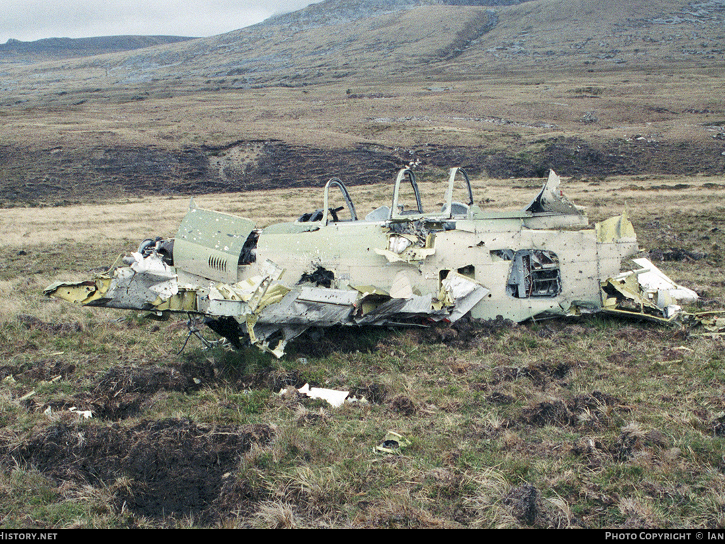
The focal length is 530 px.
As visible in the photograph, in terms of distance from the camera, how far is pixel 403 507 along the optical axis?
12.0ft

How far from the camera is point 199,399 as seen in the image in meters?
5.71

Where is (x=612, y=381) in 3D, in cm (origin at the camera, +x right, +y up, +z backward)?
(266, -117, -564)

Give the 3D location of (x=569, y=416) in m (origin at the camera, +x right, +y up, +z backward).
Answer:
(1.89, -1.32, -4.85)

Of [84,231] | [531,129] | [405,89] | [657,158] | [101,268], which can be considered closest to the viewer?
[101,268]

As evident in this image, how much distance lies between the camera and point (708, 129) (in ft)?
108

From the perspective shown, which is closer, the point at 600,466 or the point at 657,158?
the point at 600,466

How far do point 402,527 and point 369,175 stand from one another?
28.5 meters

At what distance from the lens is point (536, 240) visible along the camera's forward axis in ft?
25.1

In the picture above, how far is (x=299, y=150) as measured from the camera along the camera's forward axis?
112 ft

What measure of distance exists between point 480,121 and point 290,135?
14848 mm

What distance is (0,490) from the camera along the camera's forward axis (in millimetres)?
3994

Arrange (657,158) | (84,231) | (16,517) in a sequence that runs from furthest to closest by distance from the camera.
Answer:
(657,158) > (84,231) > (16,517)

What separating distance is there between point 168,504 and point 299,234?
4664mm

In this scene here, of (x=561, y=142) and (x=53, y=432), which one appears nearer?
(x=53, y=432)

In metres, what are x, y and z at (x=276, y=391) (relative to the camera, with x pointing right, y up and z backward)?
(-0.94, -1.31, -5.89)

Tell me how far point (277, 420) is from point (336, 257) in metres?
3.22

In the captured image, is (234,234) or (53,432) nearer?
(53,432)

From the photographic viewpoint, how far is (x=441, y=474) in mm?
4029

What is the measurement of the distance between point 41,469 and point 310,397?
7.91ft

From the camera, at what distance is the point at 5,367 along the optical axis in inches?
261

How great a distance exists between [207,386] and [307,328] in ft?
5.40

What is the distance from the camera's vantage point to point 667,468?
12.8 ft
